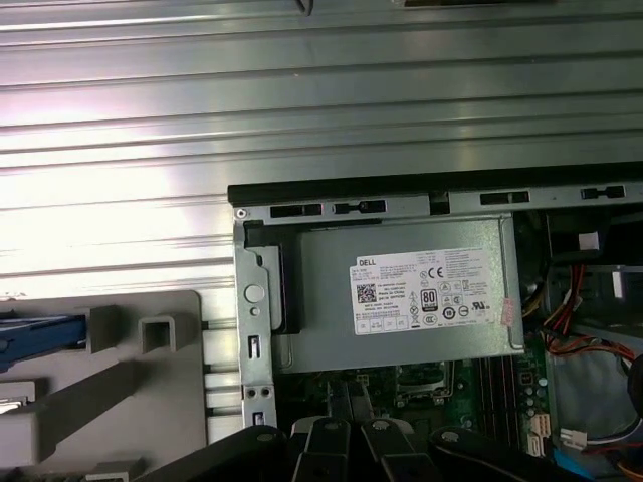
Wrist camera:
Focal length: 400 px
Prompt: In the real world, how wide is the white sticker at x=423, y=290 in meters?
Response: 0.042

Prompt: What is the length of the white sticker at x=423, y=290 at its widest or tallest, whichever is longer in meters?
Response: 0.077

